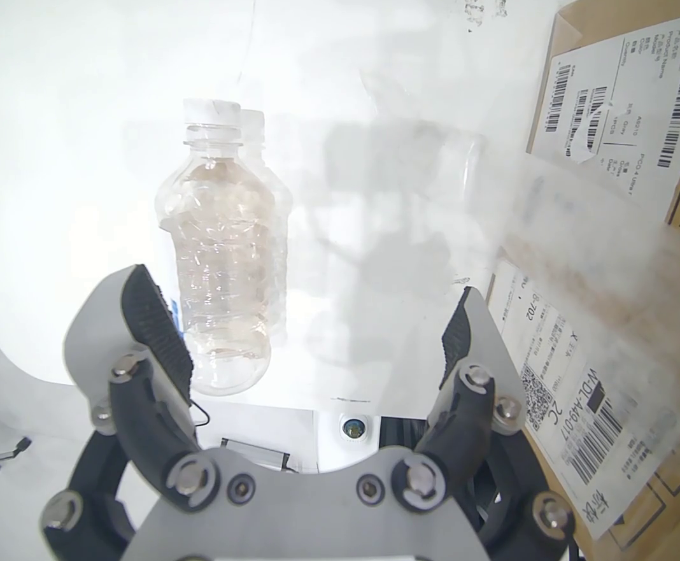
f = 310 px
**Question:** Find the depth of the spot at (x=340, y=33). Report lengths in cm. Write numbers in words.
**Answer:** Sixteen centimetres.

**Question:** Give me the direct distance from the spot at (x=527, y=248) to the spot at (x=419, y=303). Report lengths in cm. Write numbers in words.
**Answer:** Eight centimetres.

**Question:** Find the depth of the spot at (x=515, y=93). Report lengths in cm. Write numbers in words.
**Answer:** Eighteen centimetres.

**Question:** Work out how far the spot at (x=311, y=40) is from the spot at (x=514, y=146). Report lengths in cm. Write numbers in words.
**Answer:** Fourteen centimetres.

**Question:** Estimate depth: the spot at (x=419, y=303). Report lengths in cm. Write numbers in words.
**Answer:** Twenty-four centimetres.

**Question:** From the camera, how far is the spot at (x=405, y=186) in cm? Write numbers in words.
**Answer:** Twenty centimetres.

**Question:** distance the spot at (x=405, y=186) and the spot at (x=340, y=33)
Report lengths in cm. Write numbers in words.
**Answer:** Ten centimetres.

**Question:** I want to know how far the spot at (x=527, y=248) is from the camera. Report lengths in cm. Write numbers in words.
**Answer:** Nineteen centimetres.

